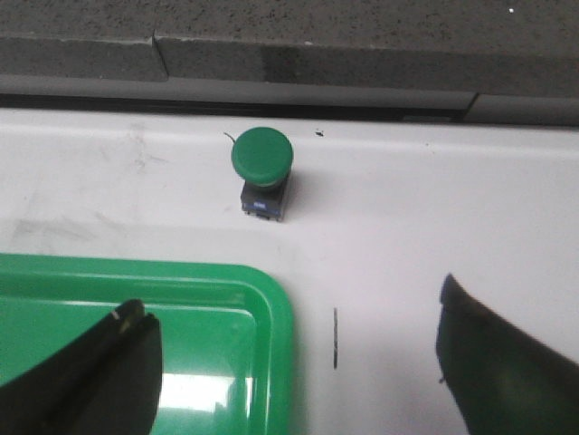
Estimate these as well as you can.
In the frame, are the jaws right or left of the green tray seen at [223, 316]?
Right

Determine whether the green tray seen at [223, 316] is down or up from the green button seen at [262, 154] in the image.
Down

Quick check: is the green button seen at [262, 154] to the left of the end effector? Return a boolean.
True

